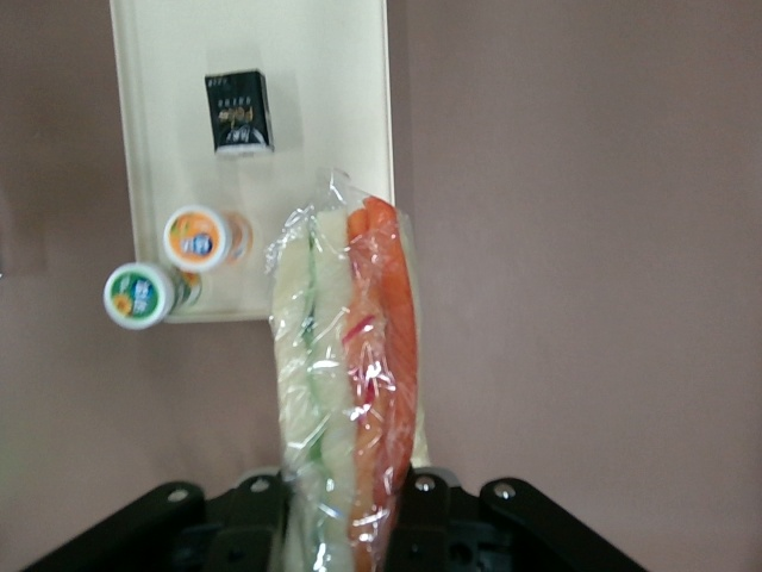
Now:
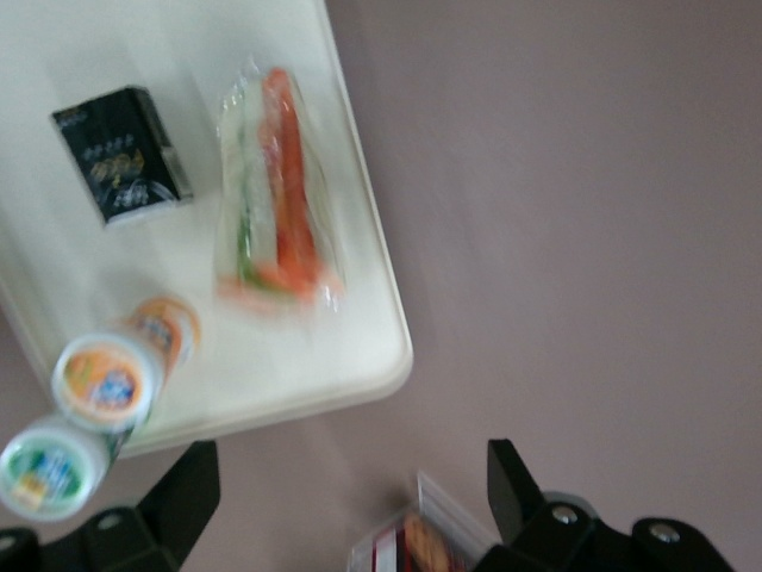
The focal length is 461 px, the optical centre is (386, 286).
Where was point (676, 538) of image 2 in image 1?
on the gripper
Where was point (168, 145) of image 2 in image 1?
[268, 112]
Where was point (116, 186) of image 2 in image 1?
[231, 126]
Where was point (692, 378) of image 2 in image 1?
[599, 361]
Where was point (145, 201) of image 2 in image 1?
[247, 141]
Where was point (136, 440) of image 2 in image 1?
[183, 313]
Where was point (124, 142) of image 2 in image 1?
[244, 101]
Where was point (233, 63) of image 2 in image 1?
[323, 72]
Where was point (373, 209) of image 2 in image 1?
[391, 184]
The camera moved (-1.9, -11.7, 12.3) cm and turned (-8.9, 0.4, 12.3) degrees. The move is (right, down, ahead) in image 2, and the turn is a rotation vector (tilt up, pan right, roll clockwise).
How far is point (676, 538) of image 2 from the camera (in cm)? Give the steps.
Match in image 1: it moves with the camera, so can't triangulate
Depth by eye ≈ 8.7 cm
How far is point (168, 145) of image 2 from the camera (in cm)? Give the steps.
Match in image 1: (268, 112)
Lens distortion: small
Corrected for the turn = (268, 112) rotated by (8.9, -0.4, -12.3) degrees = (211, 57)
Parallax in y = 57 - 145 = -88 px
Pixels from centre = 57 - 286 = -229 px
Depth = (focal length × move down - pixels from centre × move ahead) / parallax = (461 × (-11.7) - (-229) × 12.3) / (-88) = (-5393.7 - (-2816.7)) / (-88) = -2577 / (-88) = 29.3 cm
